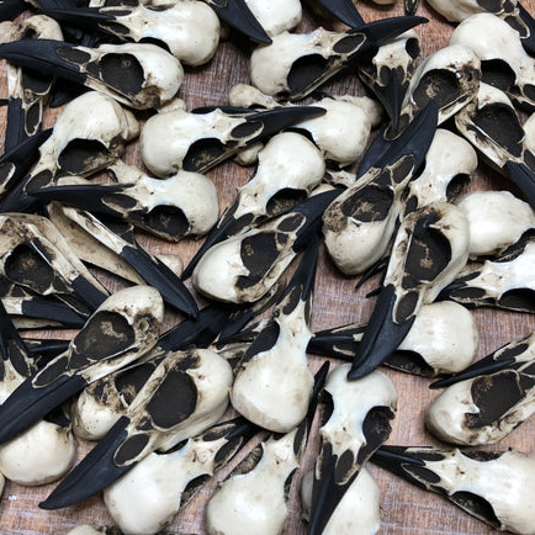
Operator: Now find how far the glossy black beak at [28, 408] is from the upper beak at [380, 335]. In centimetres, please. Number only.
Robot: 14.5
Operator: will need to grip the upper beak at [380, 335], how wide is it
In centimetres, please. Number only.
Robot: 1.5
